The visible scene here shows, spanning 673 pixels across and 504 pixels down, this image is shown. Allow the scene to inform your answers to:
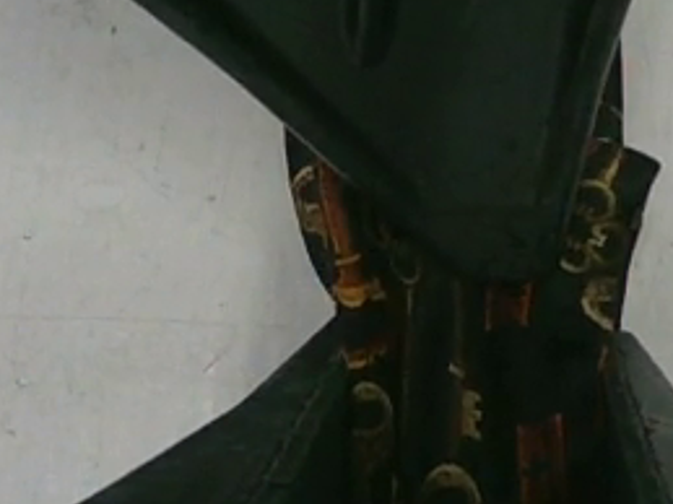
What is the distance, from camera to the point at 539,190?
112 mm

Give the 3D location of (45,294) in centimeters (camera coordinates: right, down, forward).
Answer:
(-3.9, 0.6, 16.2)

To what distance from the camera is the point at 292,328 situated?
0.157m

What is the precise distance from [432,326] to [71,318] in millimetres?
58

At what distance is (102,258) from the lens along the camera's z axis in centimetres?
16.2

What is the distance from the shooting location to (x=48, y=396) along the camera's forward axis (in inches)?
6.25

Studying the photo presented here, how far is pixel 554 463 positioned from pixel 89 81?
89mm

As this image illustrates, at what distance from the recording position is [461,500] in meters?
0.122

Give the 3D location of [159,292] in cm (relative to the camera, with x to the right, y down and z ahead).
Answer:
(-2.3, 0.5, 16.0)

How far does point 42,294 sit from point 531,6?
89 millimetres

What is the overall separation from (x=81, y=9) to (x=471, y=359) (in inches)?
3.33

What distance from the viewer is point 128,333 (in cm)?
15.9

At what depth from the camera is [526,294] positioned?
12.4 cm

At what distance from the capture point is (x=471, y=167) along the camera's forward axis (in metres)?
0.111

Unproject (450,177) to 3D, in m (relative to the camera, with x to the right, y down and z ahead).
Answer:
(0.012, -0.007, 0.111)

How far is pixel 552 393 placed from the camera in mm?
123
